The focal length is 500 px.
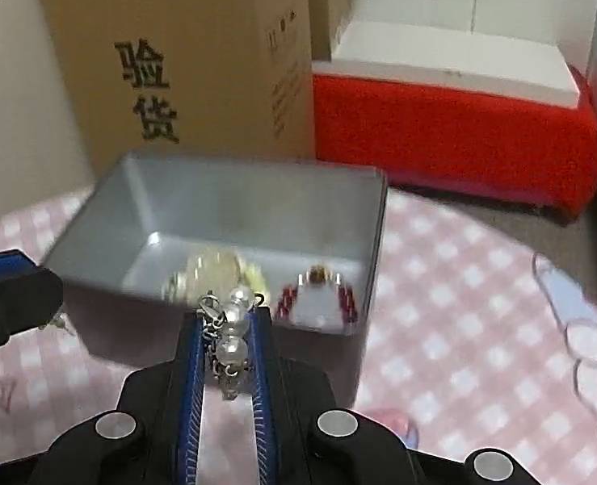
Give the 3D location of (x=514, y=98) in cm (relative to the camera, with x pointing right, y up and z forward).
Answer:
(53.5, 33.5, 110.4)

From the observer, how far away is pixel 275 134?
94.7 cm

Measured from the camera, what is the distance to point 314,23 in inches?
44.21

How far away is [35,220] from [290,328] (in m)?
0.242

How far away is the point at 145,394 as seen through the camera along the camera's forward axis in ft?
0.298

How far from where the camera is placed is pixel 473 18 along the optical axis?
129.5 cm

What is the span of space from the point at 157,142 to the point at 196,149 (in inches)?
3.62

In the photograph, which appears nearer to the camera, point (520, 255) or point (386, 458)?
point (386, 458)

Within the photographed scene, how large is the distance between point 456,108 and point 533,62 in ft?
0.972

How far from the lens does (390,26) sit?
135.0cm

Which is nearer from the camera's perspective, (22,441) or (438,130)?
(22,441)

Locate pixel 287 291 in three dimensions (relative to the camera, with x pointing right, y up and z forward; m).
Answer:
(-0.006, -0.027, 0.270)

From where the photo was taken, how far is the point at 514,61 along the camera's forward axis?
1.167 meters

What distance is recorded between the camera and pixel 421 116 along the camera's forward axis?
46.26 inches

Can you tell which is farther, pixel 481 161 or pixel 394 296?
pixel 481 161

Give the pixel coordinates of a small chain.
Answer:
(232, 340)

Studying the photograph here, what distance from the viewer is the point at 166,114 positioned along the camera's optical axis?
0.925m

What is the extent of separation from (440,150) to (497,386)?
3.542 feet
